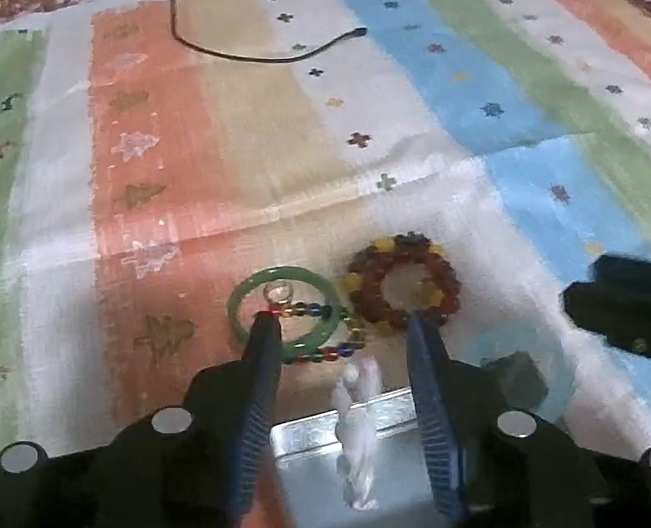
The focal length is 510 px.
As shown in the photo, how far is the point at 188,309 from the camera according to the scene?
336 millimetres

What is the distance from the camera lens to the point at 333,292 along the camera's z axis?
1.156 ft

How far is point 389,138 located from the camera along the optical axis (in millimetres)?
440

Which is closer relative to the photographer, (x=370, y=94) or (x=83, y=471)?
(x=83, y=471)

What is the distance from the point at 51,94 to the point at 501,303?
479 mm

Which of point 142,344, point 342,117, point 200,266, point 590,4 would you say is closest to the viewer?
point 142,344

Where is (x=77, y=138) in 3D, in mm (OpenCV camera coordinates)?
(-234, -112, 429)

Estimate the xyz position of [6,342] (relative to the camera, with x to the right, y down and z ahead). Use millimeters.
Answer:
(-225, 61, 309)

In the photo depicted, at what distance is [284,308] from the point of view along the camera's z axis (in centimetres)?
34.4

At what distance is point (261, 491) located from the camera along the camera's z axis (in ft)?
0.88

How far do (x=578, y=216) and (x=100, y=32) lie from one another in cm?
56.6

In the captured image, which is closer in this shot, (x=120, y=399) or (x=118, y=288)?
(x=120, y=399)

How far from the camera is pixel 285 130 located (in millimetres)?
444

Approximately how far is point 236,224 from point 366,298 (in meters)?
0.11

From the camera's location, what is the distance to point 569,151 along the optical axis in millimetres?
436

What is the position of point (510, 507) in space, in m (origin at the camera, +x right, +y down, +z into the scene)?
(0.029, 0.040, 0.072)

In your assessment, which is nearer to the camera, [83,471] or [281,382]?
[83,471]

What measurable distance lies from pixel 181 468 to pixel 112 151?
0.40m

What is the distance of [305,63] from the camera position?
1.663 feet

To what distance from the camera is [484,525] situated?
0.07m

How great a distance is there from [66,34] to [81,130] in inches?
8.20

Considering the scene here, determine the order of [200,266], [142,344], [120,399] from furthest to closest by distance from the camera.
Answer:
[200,266]
[142,344]
[120,399]

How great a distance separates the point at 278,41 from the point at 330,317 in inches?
13.53
